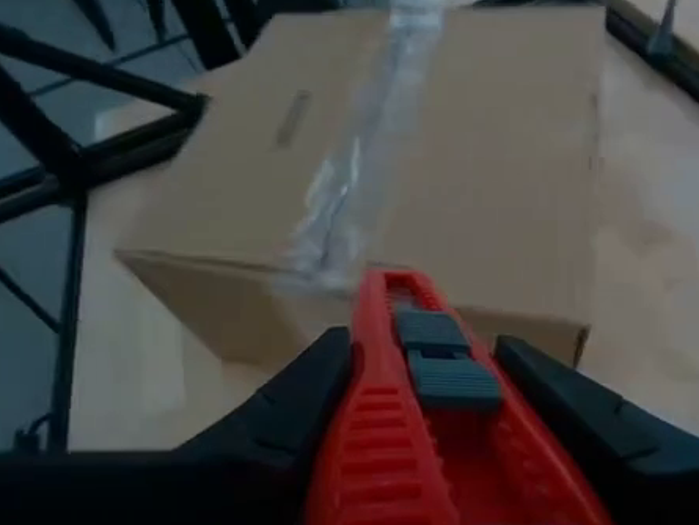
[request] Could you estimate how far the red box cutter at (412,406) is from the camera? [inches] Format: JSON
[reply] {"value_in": 2.9}
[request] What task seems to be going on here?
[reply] The gripper seems to be about to cut open a taped box with a box cutter.
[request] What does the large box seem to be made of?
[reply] It seems to be made of brown cardboard.
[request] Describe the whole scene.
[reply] A brown box closed with clear tape sits on a pale surface. In front of it, a red tool with a grey slider is held between dark gripper fingers. Black bars of a frame are visible on the left.
